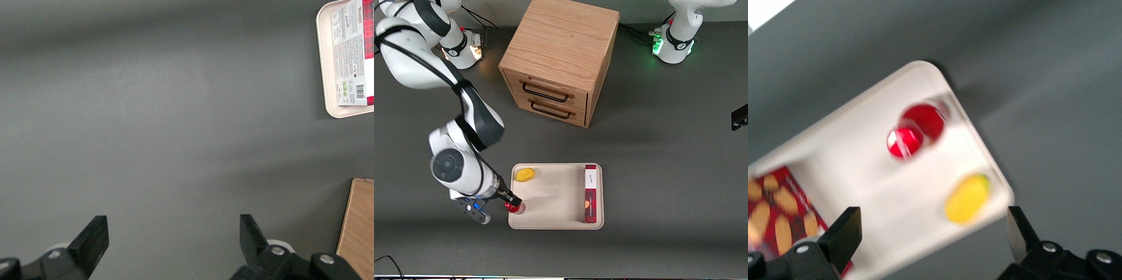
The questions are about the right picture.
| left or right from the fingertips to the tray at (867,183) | left |
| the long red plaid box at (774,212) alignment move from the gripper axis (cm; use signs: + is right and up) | [-23, -9] |
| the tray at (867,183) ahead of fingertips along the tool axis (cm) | 24 |
